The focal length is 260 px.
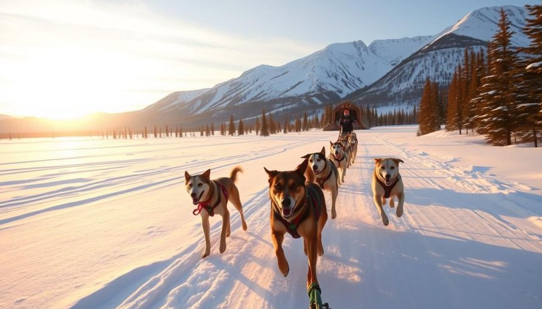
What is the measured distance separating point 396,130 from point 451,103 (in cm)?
2750

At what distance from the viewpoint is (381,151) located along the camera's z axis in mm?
21181

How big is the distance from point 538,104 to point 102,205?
26436 mm

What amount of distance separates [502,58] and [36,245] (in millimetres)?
32707

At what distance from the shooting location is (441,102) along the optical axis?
6510 centimetres

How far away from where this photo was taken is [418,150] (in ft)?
67.1

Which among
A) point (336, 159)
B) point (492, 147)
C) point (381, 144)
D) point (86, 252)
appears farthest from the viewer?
point (381, 144)

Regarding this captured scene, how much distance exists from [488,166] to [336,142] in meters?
7.48

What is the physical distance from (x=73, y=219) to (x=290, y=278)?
6430mm

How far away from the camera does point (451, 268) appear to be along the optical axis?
3788 millimetres

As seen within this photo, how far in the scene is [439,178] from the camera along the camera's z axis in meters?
9.91

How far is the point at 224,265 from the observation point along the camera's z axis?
4292mm

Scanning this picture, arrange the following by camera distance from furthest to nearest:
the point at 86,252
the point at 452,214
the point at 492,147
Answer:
the point at 492,147, the point at 452,214, the point at 86,252

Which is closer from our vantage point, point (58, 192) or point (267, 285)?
point (267, 285)

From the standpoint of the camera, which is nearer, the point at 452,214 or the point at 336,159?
the point at 452,214

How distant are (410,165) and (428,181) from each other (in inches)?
164

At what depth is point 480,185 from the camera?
823cm

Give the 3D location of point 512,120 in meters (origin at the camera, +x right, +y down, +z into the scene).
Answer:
(19.62, -2.79, 20.61)

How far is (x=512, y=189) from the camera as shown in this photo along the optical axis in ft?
24.6

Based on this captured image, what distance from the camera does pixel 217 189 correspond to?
16.1 ft

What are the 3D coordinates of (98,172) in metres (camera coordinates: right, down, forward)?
(-10.27, 1.07, 15.42)

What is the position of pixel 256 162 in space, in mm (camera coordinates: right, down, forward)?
(-1024, 517, 17818)

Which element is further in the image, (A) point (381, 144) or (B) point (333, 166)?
(A) point (381, 144)
